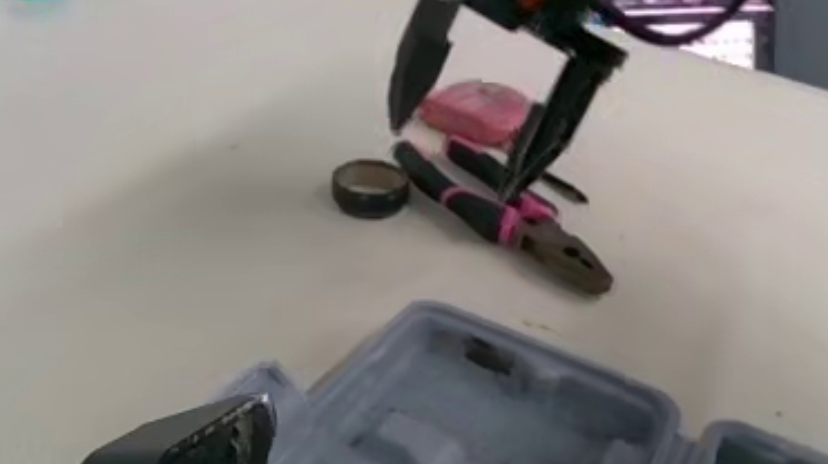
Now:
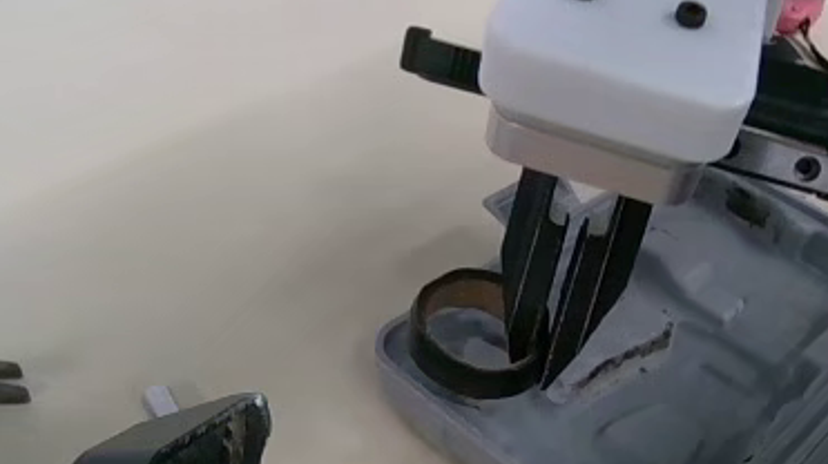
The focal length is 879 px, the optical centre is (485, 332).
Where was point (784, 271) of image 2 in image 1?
[539, 426]
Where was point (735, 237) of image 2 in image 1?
[482, 396]
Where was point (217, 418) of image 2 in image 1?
on the gripper
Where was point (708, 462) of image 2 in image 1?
out of view
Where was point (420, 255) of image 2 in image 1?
out of view
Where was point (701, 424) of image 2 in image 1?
out of view
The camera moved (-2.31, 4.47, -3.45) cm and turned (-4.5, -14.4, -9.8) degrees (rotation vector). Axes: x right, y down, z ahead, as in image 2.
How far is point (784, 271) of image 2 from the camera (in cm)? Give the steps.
Match in image 1: (539, 426)
Lens distortion: small
Without the rotation = (539, 426) rotated by (4.5, 14.4, 9.8) degrees = (755, 387)
Disparity in y = 387 − 271 = 116 px
Pixels from centre = 387 − 332 = 55 px
Depth = (focal length × move down − pixels from centre × move ahead) / disparity = (879 × 4.47 − 55 × (-3.45)) / 116 = (3929.13 − (-189.75)) / 116 = 4118.88 / 116 = 35.5 cm
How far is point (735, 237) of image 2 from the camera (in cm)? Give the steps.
Match in image 1: (482, 396)
Lens distortion: small
Without the rotation = (482, 396) rotated by (4.5, 14.4, 9.8) degrees = (701, 346)
Disparity in y = 346 − 237 = 109 px
Pixels from centre = 346 − 332 = 14 px
Depth = (focal length × move down − pixels from centre × move ahead) / disparity = (879 × 4.47 − 14 × (-3.45)) / 109 = (3929.13 − (-48.3)) / 109 = 3977.43 / 109 = 36.5 cm
